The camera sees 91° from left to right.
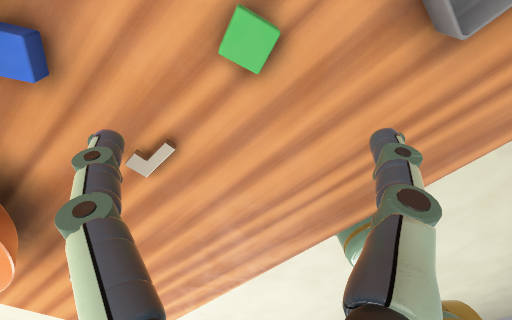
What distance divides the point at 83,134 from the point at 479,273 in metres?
3.04

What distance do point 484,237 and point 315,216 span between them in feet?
7.40

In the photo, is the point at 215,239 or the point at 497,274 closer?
the point at 215,239

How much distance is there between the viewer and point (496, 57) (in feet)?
0.72

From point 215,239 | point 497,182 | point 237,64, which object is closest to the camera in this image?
point 237,64

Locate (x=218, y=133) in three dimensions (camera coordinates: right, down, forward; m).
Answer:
(-0.038, -0.026, 0.251)

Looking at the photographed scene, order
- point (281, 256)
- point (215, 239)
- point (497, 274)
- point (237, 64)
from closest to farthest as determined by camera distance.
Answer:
1. point (237, 64)
2. point (215, 239)
3. point (281, 256)
4. point (497, 274)

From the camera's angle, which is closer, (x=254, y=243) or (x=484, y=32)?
(x=484, y=32)

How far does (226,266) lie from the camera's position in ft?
1.32

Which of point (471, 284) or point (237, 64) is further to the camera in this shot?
point (471, 284)

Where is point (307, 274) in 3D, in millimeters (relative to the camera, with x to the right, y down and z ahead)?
(420, 934, 2050)

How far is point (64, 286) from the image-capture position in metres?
0.41

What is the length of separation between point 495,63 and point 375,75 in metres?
0.11

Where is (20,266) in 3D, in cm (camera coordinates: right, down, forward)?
(-35.0, 15.8, 37.4)

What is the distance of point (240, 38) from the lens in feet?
0.59

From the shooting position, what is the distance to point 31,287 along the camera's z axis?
411 mm

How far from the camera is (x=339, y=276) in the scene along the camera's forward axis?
6.877 ft

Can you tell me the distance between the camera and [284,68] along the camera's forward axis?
0.21 m

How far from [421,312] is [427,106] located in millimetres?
260

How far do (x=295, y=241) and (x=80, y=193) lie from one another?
0.34 meters

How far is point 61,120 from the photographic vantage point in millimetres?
235

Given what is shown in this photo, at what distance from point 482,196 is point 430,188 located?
0.38 metres

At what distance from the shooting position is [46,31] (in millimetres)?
190
